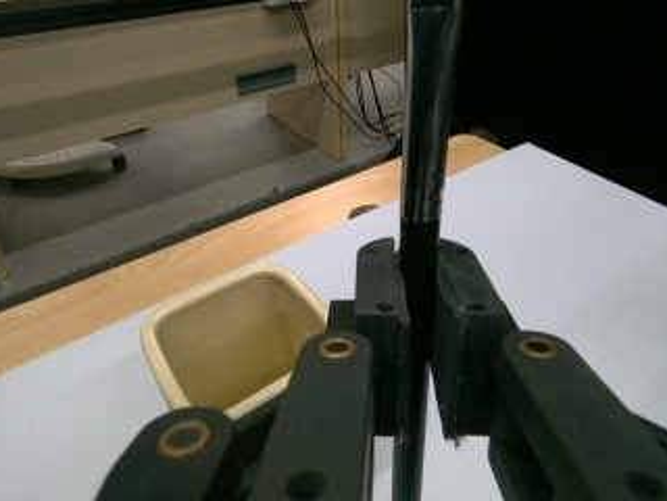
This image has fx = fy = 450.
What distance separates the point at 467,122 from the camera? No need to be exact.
Looks like 1458 mm.

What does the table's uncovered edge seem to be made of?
wood

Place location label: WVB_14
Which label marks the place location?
WVB_14

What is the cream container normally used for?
holding small items

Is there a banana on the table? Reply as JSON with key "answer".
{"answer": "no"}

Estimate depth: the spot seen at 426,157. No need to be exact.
81 mm, roughly.

